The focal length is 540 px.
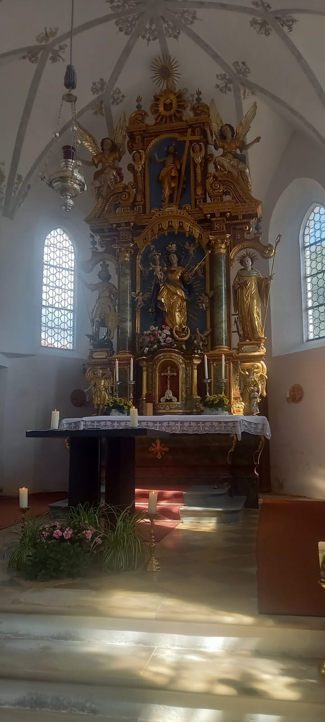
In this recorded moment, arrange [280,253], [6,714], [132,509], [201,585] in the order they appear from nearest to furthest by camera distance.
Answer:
1. [6,714]
2. [201,585]
3. [132,509]
4. [280,253]

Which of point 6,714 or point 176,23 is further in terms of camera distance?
point 176,23

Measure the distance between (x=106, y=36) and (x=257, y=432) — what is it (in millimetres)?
9365

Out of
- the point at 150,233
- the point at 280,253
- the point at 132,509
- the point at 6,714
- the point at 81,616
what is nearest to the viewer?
the point at 6,714

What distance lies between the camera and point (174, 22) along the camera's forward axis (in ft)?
38.1

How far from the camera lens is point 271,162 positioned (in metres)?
13.9

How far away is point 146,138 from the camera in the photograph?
38.8ft

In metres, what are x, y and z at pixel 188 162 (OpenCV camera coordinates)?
(0.57, -4.27, 11.56)

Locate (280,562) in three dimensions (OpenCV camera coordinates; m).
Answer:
(1.09, 1.87, 4.98)

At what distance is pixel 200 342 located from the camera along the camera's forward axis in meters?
10.5

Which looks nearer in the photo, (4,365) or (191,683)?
(191,683)

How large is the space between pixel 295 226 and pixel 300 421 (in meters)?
5.00

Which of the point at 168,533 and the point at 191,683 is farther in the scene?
the point at 168,533

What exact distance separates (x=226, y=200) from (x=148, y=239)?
2077 millimetres

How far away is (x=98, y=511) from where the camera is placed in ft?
17.3

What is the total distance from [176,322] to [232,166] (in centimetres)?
342

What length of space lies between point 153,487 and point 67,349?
5.96 meters

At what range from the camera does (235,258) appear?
12789 mm

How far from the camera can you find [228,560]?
5191 millimetres

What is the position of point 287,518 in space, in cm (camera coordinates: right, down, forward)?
(177, 223, 759)

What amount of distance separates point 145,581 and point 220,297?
7.05 meters

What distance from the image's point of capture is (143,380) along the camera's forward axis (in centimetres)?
1055

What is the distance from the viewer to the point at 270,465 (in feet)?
42.7
